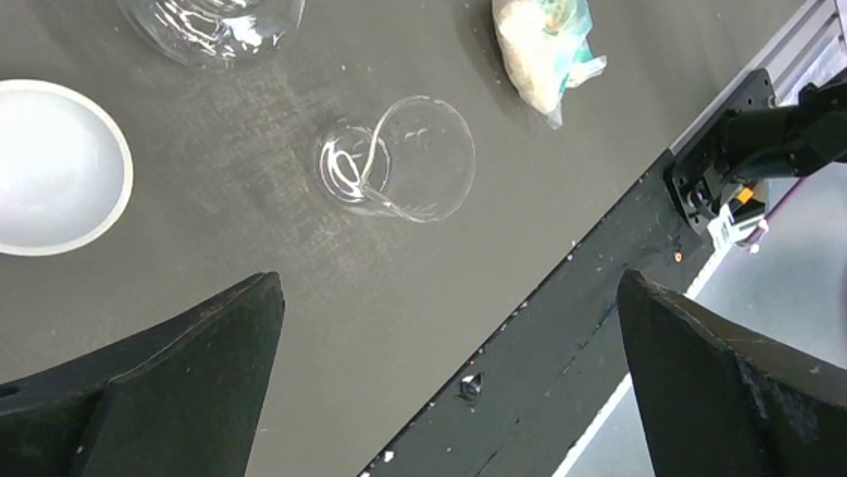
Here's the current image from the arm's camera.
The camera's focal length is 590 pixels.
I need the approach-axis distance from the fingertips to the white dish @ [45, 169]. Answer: about 0.072 m
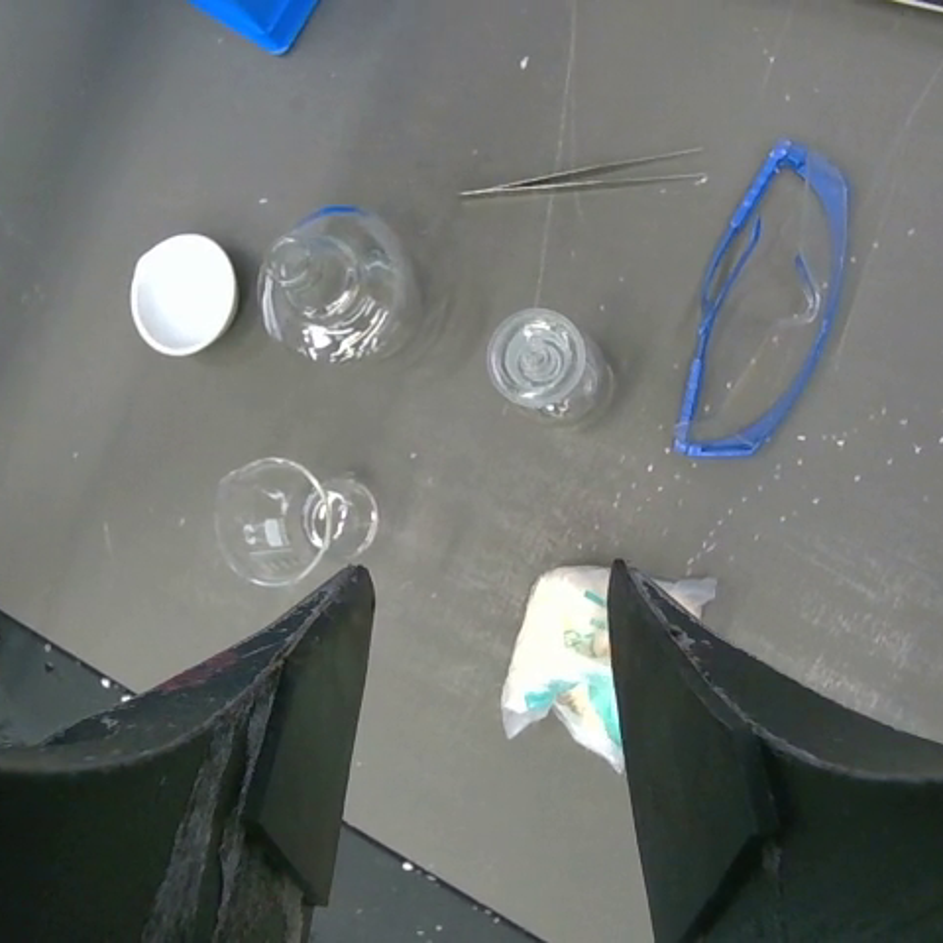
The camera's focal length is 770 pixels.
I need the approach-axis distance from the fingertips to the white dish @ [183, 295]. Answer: about 0.264 m
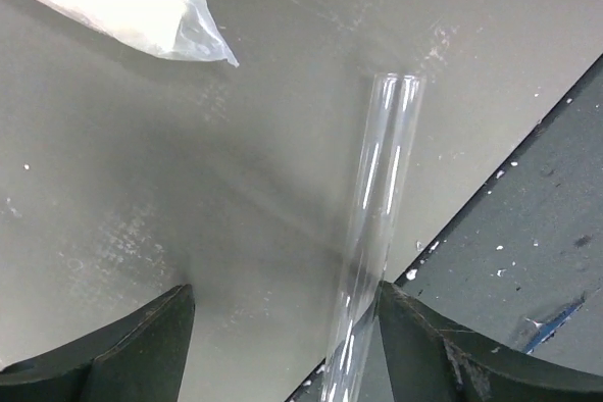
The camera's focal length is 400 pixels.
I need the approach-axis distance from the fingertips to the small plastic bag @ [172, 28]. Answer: about 0.017 m
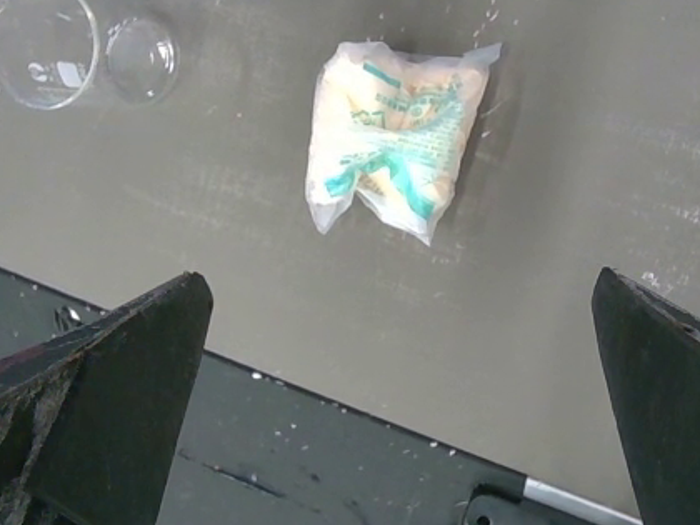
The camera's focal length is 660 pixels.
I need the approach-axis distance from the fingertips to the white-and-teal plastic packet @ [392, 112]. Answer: about 0.141 m
